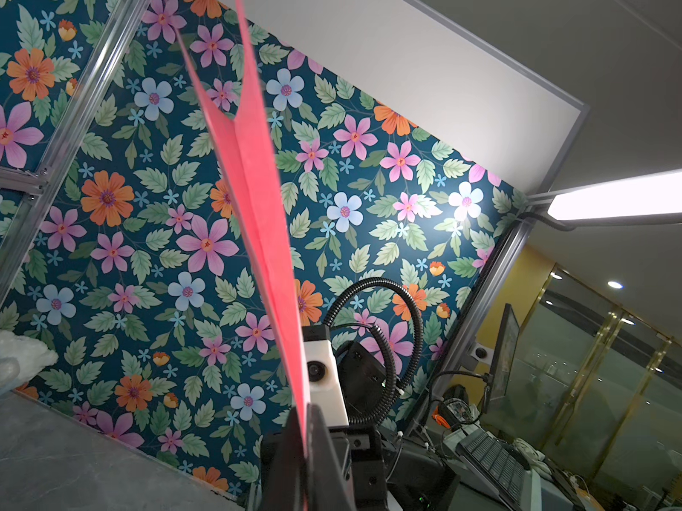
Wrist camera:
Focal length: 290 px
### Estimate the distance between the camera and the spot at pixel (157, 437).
About 66.2 cm from the camera.

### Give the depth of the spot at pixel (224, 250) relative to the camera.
Estimated at 65.2 cm.

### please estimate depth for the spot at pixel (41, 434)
I'd say 50.0 cm.

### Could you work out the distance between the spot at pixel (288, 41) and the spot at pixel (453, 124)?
Around 42.6 cm.

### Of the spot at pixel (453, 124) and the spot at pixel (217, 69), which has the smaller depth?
It looks like the spot at pixel (217, 69) is nearer.

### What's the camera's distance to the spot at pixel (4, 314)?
57.8 cm from the camera.

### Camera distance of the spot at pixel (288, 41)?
Depth: 64.2 cm.

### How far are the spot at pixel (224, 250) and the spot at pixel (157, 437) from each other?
It comes to 47.3 cm.

